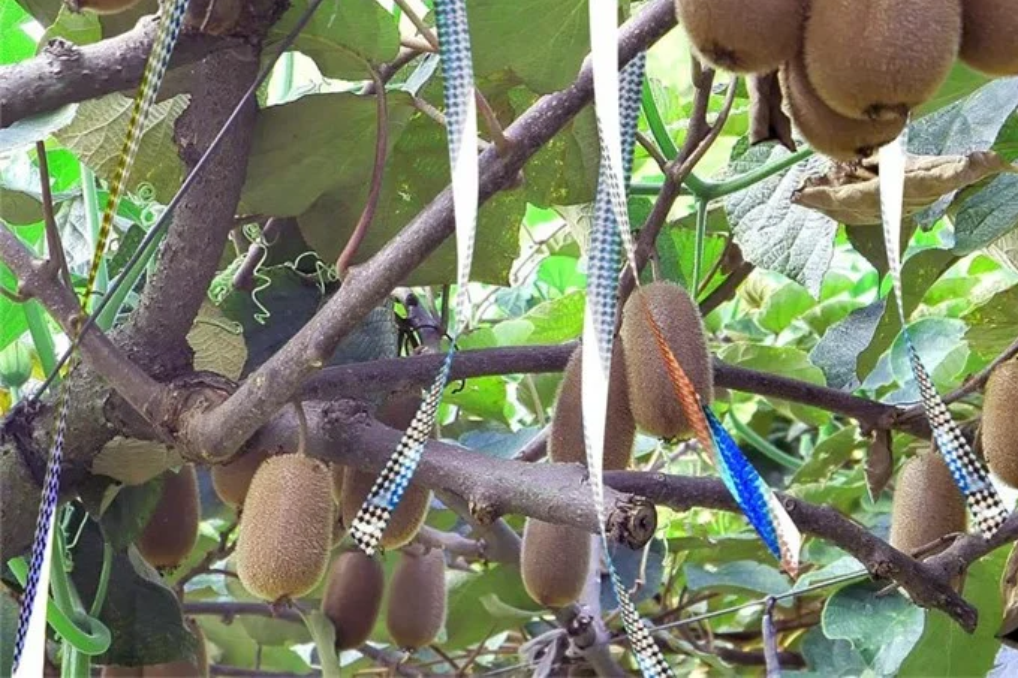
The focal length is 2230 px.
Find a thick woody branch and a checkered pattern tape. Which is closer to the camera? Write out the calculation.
Thick woody branch: at (400, 258), depth: about 78.1 cm
Checkered pattern tape: at (458, 165), depth: about 69.5 cm
Depths: 69.5 < 78.1
Closer to the camera: checkered pattern tape
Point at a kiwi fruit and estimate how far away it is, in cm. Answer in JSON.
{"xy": [882, 15], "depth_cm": 68.0}
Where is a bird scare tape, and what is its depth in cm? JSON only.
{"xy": [890, 223], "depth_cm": 71.2}
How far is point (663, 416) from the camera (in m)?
0.854
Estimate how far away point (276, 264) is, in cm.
105.2
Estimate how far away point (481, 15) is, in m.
0.849
